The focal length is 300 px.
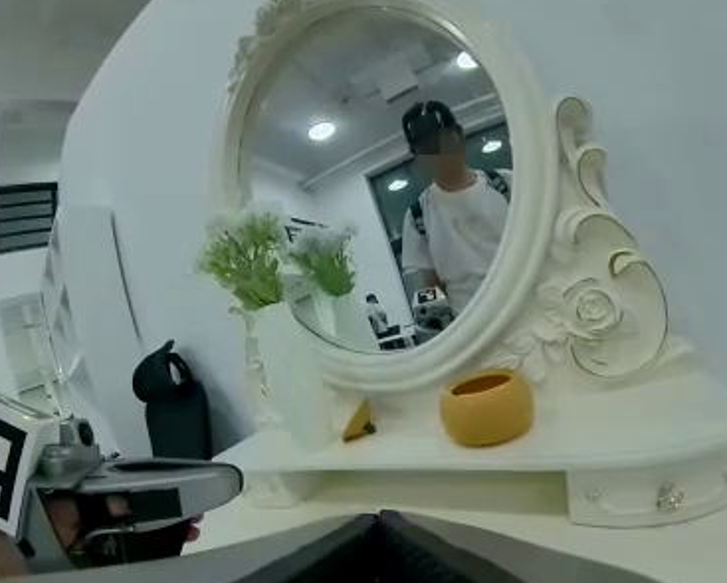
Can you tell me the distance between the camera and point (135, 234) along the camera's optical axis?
103.3 centimetres

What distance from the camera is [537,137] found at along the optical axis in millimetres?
285

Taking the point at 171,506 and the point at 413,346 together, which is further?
the point at 413,346

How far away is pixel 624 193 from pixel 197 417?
92.2 cm

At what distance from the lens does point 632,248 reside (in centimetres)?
24.7

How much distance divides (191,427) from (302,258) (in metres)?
0.547

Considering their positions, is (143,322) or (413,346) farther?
(143,322)

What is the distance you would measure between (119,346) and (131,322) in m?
0.117

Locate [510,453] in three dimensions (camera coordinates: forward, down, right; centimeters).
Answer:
(22.1, 14.0, 13.1)

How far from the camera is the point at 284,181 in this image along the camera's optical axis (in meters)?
0.557

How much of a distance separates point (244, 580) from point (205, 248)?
0.399 m

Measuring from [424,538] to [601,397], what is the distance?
299 millimetres

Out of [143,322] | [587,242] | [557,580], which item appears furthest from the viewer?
[143,322]

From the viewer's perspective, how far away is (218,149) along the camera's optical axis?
1.744 feet

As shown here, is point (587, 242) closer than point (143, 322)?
Yes

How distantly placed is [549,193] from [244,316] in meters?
0.502

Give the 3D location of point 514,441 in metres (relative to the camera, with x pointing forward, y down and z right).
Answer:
(0.236, 0.136, 0.143)

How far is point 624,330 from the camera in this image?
24.7 centimetres

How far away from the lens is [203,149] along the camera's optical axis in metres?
0.728

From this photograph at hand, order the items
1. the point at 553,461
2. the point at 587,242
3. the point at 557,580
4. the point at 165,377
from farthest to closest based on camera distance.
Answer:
the point at 165,377 > the point at 587,242 > the point at 553,461 > the point at 557,580

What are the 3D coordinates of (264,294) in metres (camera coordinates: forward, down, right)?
(0.397, 0.001, -0.132)

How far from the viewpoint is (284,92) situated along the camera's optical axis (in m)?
0.511

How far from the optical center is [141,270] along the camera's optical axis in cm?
101.8
